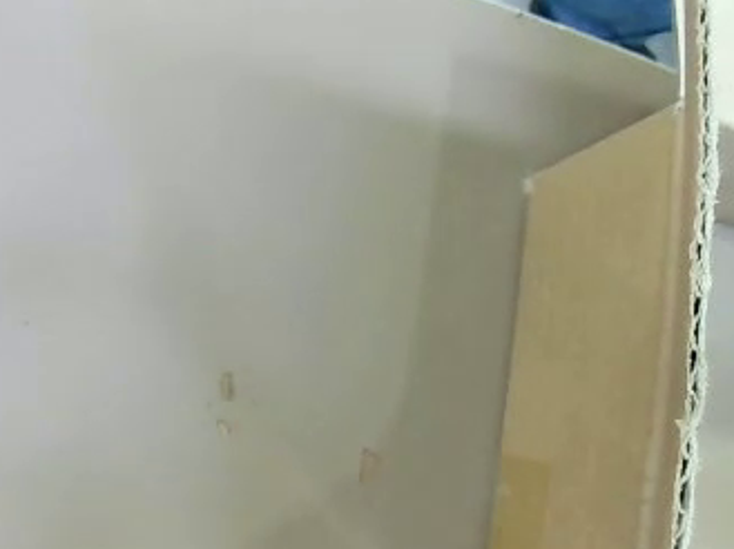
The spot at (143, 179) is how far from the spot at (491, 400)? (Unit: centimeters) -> 14.9 cm
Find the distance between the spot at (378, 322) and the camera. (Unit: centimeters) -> 28.8 cm
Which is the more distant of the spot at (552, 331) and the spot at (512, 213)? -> The spot at (512, 213)
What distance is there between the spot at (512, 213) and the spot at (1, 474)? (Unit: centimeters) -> 20.8 cm
